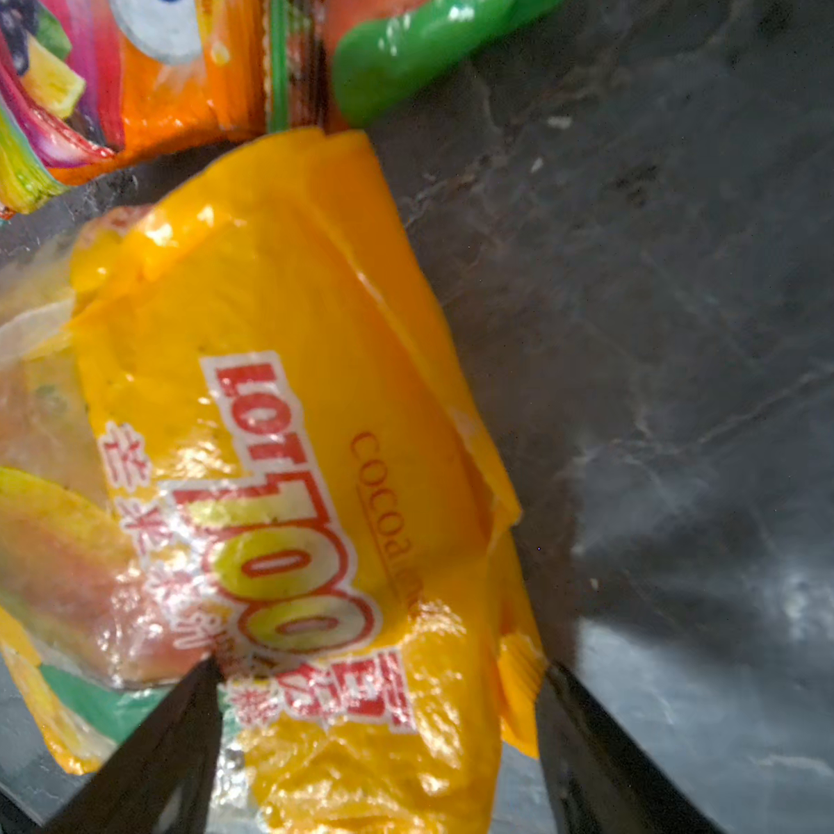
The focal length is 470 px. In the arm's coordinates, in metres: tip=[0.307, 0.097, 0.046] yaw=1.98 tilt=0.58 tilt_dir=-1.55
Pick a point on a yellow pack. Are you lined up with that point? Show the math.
Yellow pack: pixel (215, 461)
Where the gripper would land: (374, 683)
Error right in the image ≈ -0.017 m
Error up in the image ≈ 0.048 m
Image right, in the arm's axes = (cos(yaw), sin(yaw)) = (cos(1.98), sin(1.98)) = (-0.398, 0.917)
Image up, in the arm's axes = (-sin(yaw), cos(yaw)) = (-0.917, -0.398)
Move = error right × image right + error up × image up = -0.017 × (-0.398, 0.917) + 0.048 × (-0.917, -0.398) = (-0.037, -0.035) m
Goal = tip + move = (0.307, 0.097) + (-0.037, -0.035) = (0.270, 0.062) m
Length of the move = √((-0.037)² + (-0.035)²) = 0.051 m
Lined up (within 0.02 m)? 0.051 ≥ 0.02, so no
